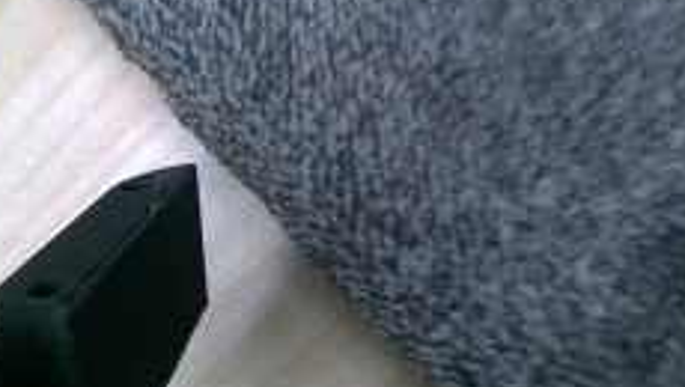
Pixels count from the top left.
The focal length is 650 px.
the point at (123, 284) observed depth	0.07 metres.
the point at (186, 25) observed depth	0.11 metres.
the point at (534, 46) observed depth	0.10 metres.
